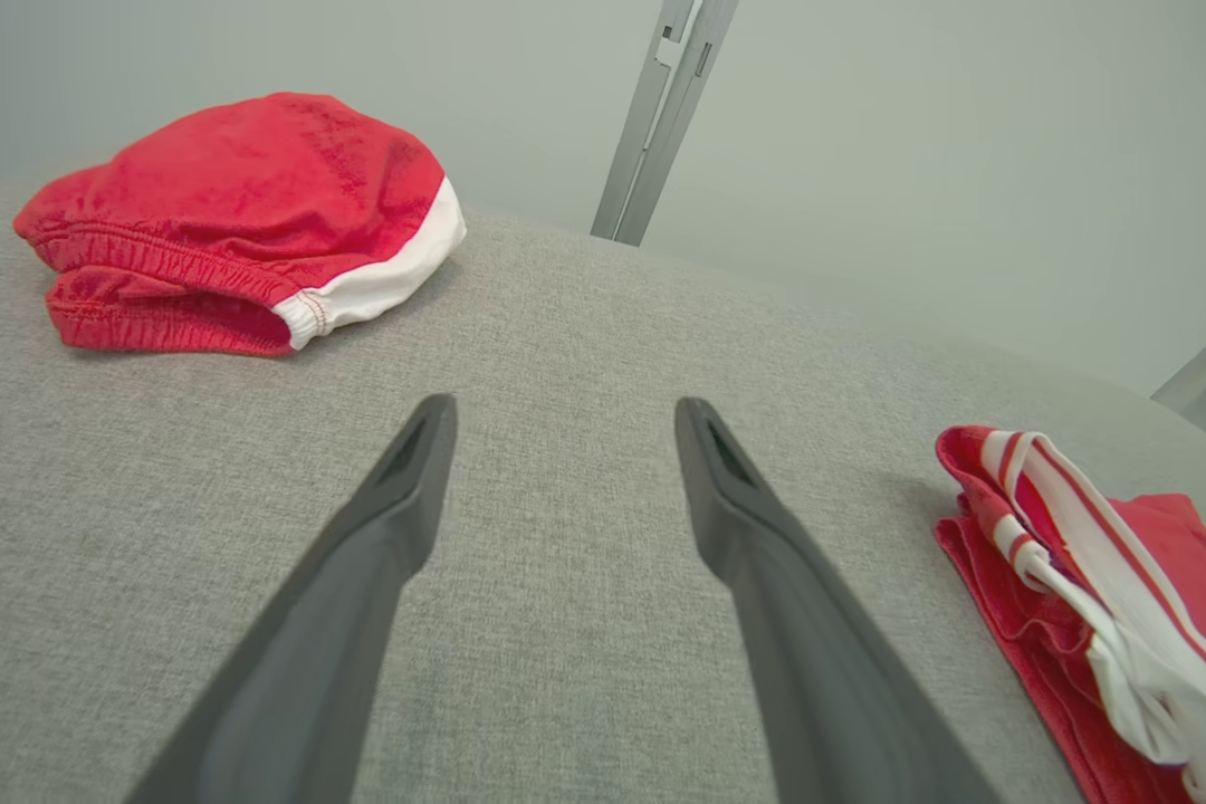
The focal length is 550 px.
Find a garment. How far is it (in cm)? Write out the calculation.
Position in the image: (262, 225)
Opposite edges: (49, 313), (431, 154)
Size in pixels = sqrt((431 - 49)^2 + (313 - 154)^2) = 414 px
Physical size ≈ 18.3 cm
Distance = focal length * physical size / size in pixels = 550 * 18.3 / 414 = 24.3 cm
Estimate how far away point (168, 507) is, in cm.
17.0
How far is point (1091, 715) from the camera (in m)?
0.181
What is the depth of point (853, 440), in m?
0.284
